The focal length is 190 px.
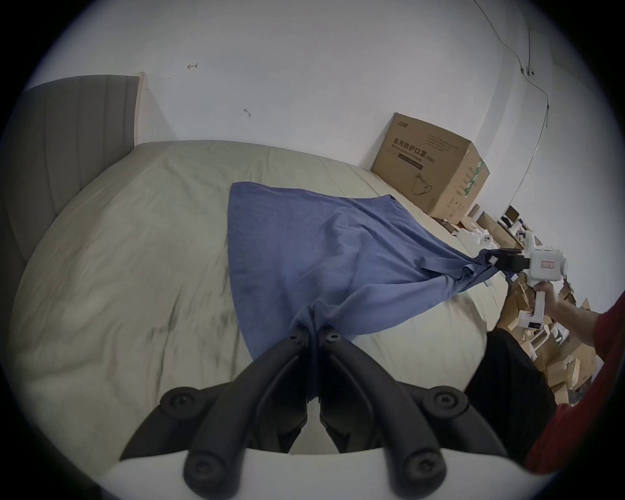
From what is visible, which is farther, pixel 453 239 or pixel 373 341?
pixel 453 239

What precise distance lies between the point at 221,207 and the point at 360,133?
108.0 centimetres

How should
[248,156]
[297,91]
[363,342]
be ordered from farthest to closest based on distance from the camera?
[297,91] > [248,156] > [363,342]

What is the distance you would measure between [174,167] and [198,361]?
53.6 cm

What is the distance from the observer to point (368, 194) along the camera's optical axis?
70.3cm

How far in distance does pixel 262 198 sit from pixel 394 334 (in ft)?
1.189

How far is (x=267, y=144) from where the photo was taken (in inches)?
34.69

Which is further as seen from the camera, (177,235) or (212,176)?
(212,176)

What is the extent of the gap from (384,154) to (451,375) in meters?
1.307

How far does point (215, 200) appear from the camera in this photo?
1.136 feet

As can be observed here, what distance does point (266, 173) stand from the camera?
53.9 cm

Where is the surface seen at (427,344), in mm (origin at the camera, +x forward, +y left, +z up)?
(232, -182, -149)

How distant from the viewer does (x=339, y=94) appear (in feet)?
2.601

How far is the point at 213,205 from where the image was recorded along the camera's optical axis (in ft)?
1.090

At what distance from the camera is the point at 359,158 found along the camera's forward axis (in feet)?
3.800

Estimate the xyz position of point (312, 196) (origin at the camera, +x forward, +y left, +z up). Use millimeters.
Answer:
(452, 1, 137)

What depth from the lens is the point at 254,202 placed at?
1.200 feet

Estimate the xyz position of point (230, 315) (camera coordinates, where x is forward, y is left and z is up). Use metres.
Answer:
(0.188, 0.092, -0.073)

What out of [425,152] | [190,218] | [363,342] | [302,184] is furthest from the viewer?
[425,152]

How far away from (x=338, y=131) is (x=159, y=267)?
113.3cm

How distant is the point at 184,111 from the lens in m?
0.571

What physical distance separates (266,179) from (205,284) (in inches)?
15.12

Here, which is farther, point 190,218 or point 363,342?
point 190,218
